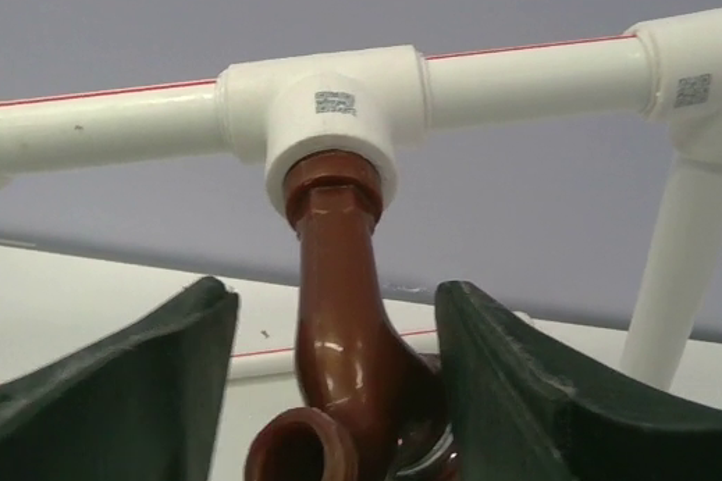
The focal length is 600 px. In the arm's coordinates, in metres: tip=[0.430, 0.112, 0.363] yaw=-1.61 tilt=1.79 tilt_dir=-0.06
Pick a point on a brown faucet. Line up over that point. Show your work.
Brown faucet: at (351, 449)
Spot straight below the gripper: (334, 294)
Error right in the picture ≈ 0.005 m
Error up in the picture ≈ -0.052 m
Picture right, in the arm's axes = (cos(yaw), sin(yaw)) = (cos(-1.61), sin(-1.61)) = (-0.039, -0.999)
Picture up, in the arm's axes = (-sin(yaw), cos(yaw)) = (0.999, -0.039)
Move = error right × picture right + error up × picture up = 0.005 × (-0.039, -0.999) + (-0.052) × (0.999, -0.039) = (-0.052, -0.003) m
Goal = tip + move = (0.430, 0.112) + (-0.052, -0.003) = (0.378, 0.109) m
Distance to move = √((-0.052)² + (-0.003)²) = 0.052 m
Lined up to begin with (within 0.02 m)? 0.052 ≥ 0.02, so no
